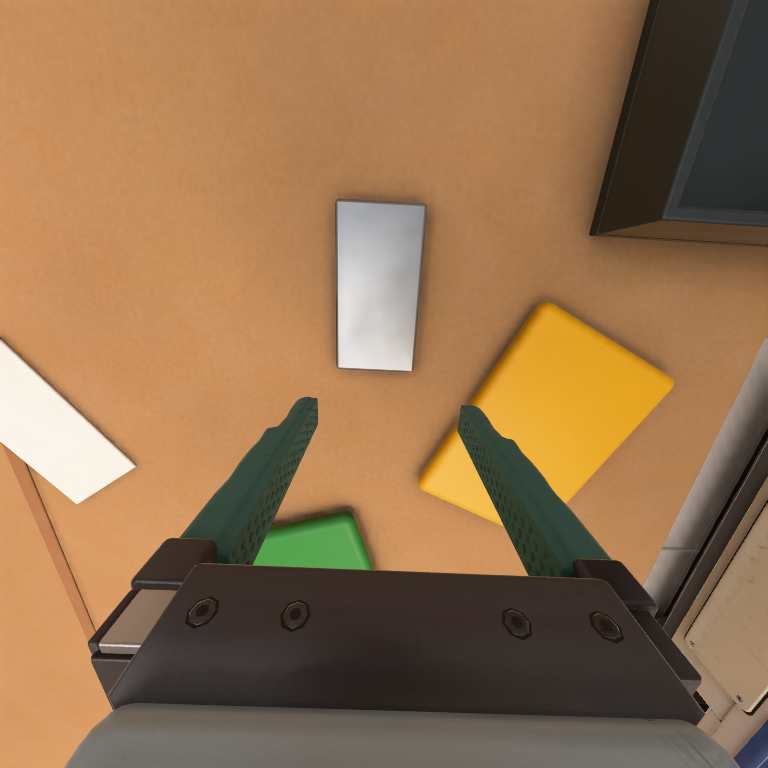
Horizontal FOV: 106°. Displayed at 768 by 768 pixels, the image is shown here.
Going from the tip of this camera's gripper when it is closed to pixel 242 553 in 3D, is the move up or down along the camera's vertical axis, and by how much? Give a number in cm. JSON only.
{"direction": "down", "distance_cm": 2.8}

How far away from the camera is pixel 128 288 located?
0.241 meters

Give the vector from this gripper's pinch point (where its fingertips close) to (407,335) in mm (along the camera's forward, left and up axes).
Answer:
(75, -17, 58)

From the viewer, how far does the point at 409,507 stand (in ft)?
1.046

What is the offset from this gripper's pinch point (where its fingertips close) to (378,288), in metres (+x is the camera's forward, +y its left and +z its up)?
(0.062, 0.007, 0.093)

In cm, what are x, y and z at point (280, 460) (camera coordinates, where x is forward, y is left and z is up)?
(10.6, 3.8, -2.8)

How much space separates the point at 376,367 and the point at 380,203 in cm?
12.4

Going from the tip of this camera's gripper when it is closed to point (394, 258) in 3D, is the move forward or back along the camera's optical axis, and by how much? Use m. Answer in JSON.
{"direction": "forward", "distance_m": 0.055}

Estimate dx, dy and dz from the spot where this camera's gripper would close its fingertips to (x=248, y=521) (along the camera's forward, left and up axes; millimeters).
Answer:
(-87, 40, -20)

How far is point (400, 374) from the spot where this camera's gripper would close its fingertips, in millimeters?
105

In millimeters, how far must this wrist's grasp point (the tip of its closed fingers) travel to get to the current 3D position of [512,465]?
75

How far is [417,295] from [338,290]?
0.063 m

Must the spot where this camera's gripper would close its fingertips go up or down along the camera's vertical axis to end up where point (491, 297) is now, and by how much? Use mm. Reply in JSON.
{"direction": "up", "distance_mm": 91}

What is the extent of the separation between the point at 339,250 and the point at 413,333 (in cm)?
8.6

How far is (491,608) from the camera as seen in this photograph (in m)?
0.051

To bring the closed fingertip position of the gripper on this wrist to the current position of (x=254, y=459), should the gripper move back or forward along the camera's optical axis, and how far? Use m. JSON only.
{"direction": "back", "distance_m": 0.063}

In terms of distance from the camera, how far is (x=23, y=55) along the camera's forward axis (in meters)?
0.192

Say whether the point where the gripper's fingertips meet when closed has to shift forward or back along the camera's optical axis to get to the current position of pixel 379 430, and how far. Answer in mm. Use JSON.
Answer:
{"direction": "forward", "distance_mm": 120}

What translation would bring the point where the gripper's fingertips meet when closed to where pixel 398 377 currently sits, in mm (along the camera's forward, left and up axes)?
(102, -11, 24)

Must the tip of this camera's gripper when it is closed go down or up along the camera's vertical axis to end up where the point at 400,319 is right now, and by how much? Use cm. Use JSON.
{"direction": "up", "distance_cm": 7.1}
